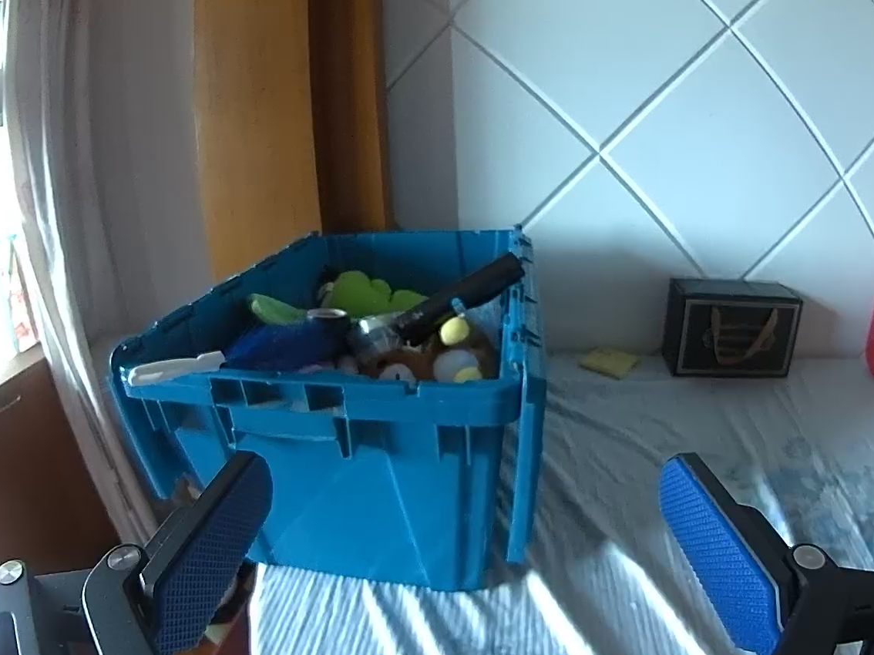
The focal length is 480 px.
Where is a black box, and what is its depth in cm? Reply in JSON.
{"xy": [722, 327], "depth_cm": 84.9}
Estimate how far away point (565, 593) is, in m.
0.462
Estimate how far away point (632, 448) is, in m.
0.707
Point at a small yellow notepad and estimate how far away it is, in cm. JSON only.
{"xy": [611, 362], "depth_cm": 97.4}
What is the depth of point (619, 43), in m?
0.812
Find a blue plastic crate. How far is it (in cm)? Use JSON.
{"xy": [384, 473], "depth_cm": 38.9}
